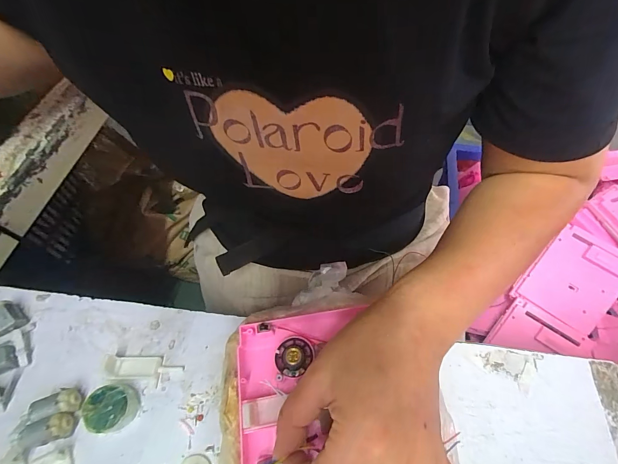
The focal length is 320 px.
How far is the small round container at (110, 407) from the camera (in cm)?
24.7
